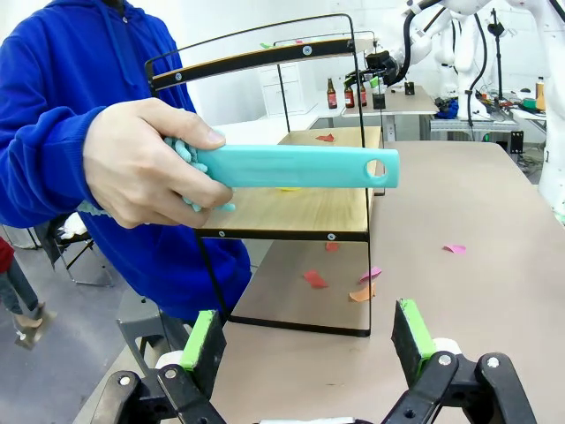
As far as I can tell, the point at (33, 261) is 2.42 metres from the camera.
In this image, the depth of the point at (470, 37) is roughly 1.54 metres.
As far as I can tell, the point at (56, 407) is 1.11 metres from the camera.
